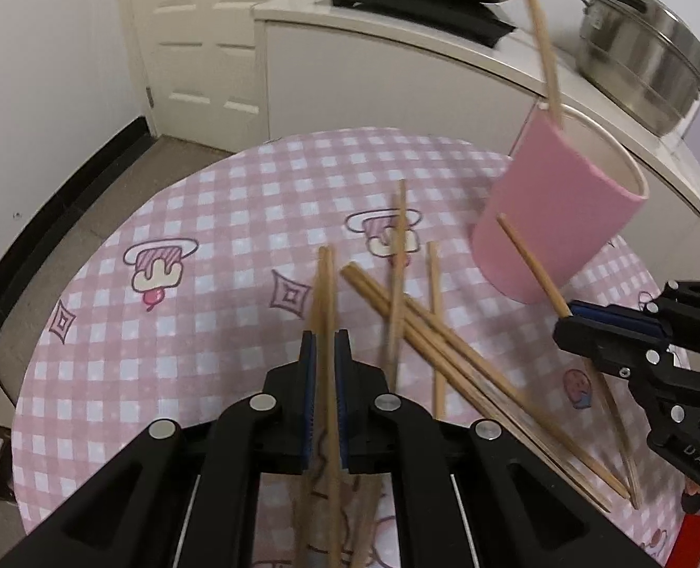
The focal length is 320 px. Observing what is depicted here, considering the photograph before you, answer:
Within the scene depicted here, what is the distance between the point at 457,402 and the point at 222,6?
3.884ft

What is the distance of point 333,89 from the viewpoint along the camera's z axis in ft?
1.310

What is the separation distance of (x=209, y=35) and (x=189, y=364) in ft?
3.865

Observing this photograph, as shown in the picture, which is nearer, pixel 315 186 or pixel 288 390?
pixel 288 390

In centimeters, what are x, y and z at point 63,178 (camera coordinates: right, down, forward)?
(-121.8, -42.8, 92.6)

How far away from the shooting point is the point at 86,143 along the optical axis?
0.967 meters

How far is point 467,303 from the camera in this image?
19.4 centimetres

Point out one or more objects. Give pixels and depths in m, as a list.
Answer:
- counter [392,71]: 0.350 m
- chopstick [328,296]: 0.180 m

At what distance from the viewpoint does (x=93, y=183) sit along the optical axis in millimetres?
1075

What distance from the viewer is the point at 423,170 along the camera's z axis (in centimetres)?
25.2

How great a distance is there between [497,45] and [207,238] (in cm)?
46.8

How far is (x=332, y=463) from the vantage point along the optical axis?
0.451ft

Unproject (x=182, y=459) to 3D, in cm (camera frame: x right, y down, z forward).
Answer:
(-4.0, 4.5, 6.4)

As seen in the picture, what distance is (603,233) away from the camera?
0.431 feet

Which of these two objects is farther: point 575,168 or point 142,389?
point 142,389

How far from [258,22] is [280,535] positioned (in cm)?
53.9

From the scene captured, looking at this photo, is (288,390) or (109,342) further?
(109,342)

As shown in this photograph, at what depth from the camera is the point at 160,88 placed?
1.049m
